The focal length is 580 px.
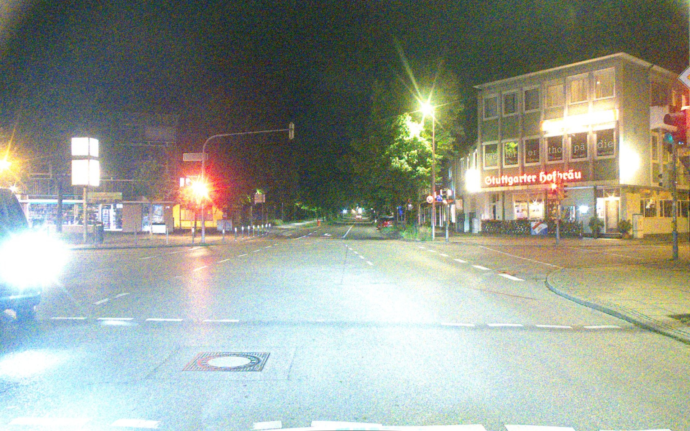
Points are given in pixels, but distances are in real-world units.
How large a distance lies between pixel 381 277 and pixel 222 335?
7.71 metres

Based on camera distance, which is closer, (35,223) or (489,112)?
(35,223)

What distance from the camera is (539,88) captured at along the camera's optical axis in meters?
37.4

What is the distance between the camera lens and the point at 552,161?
36.7 metres

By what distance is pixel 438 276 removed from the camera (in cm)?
1511

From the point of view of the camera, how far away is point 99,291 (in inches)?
457

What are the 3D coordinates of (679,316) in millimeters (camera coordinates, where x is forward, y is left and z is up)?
(8695, -4920, -1490)

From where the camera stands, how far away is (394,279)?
14.2 meters

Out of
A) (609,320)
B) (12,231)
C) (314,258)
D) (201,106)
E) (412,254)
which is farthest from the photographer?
(201,106)

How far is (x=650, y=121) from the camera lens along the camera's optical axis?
3587 centimetres

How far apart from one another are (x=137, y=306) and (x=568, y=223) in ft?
102

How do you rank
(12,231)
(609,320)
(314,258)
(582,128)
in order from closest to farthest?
(12,231) < (609,320) < (314,258) < (582,128)

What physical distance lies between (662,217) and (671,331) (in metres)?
34.7

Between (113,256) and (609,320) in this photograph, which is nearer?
(609,320)

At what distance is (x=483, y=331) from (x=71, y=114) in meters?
42.1

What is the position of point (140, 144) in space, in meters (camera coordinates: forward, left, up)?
(51.81, 18.74, 5.76)

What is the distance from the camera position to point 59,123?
163ft

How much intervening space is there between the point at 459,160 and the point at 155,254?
33330mm

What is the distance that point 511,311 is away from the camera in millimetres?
9549

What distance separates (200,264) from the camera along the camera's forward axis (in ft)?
58.6

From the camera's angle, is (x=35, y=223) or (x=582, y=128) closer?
(x=35, y=223)

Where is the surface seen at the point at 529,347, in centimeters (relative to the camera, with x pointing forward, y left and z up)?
(691, -213, -153)

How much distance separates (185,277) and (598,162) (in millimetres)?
28067
